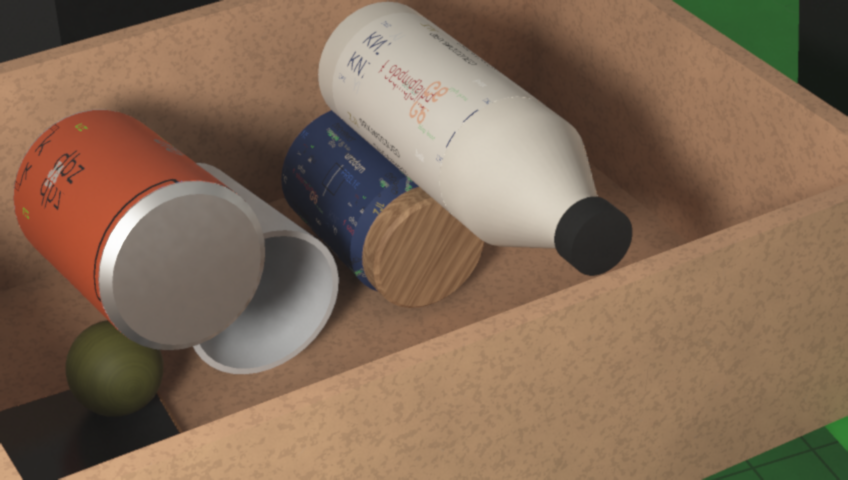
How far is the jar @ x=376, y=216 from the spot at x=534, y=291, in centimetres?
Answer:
9.2 centimeters
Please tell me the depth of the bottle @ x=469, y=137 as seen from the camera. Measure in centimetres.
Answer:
81.8 centimeters
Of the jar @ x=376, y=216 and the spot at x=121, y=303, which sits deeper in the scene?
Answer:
the jar @ x=376, y=216
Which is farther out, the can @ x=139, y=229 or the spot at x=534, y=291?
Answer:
the spot at x=534, y=291
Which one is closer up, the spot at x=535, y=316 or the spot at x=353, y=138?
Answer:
the spot at x=535, y=316
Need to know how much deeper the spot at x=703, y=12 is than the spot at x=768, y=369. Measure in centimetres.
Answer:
36.1 centimeters
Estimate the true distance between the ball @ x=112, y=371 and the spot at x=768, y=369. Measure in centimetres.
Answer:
27.9 centimeters
